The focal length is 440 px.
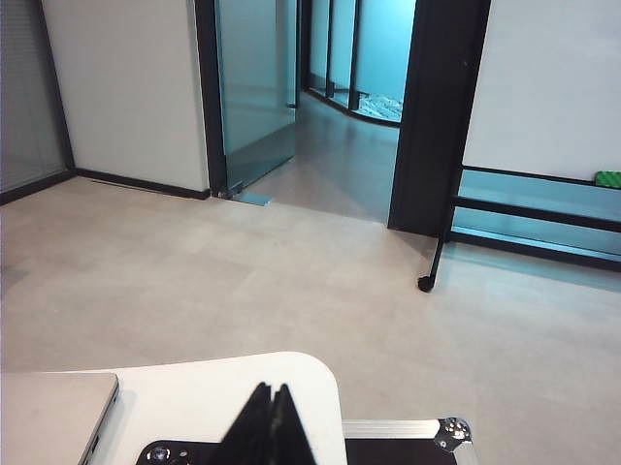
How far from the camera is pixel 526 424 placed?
123.7 cm

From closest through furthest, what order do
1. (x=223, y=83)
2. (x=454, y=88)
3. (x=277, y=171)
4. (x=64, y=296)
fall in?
(x=64, y=296) < (x=454, y=88) < (x=223, y=83) < (x=277, y=171)

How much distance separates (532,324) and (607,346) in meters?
0.246

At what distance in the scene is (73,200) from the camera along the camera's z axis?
2551 mm

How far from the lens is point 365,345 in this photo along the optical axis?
1.510m

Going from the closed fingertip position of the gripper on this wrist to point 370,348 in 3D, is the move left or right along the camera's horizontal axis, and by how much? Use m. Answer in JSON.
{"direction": "right", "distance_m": 0.192}

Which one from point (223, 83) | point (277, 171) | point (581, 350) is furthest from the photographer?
point (277, 171)

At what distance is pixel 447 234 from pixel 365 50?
9.394ft

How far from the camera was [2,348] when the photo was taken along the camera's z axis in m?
1.429

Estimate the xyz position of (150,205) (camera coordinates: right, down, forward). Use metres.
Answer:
(-0.939, -0.143, 2.511)

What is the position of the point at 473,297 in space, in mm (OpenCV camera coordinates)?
(635, 271, 1792)

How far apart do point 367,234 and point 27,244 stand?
1.618 metres

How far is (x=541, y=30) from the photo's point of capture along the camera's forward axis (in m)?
1.507

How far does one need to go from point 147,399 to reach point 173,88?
2.274 metres

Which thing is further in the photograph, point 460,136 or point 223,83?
point 223,83

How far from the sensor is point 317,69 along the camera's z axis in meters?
4.746

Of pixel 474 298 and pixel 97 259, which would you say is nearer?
pixel 474 298

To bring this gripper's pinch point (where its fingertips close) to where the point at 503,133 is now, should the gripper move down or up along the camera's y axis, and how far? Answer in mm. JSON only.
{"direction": "up", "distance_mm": 412}

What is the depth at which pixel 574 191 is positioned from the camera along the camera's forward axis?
5.847ft

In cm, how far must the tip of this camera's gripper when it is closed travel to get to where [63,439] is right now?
32.6

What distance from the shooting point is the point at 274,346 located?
58.56 inches

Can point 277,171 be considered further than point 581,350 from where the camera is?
Yes

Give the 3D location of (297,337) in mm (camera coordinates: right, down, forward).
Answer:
(-65, 370, 1528)

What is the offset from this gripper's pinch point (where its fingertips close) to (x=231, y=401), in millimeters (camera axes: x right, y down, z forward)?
(-68, 117, 304)

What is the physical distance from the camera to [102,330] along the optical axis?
5.010 ft

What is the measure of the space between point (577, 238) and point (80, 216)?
8.222ft

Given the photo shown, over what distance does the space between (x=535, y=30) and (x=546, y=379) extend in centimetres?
116.2
